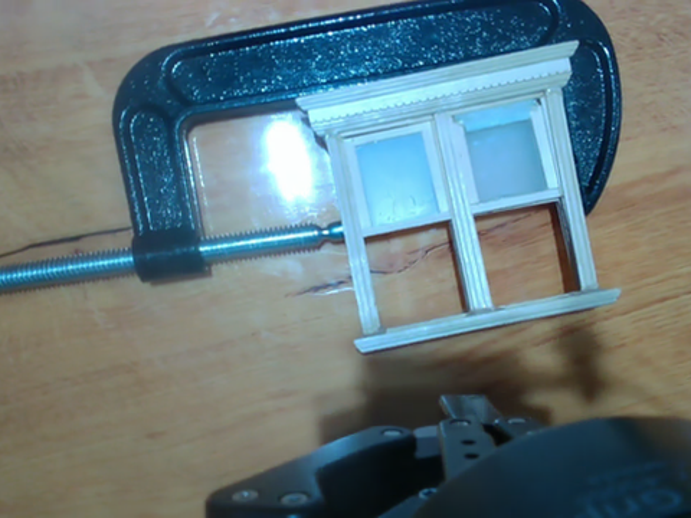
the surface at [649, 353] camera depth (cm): 40
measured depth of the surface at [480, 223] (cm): 40
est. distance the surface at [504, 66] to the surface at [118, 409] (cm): 31
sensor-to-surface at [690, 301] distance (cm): 40
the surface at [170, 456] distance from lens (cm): 40
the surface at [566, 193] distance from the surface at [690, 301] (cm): 11
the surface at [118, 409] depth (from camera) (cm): 40
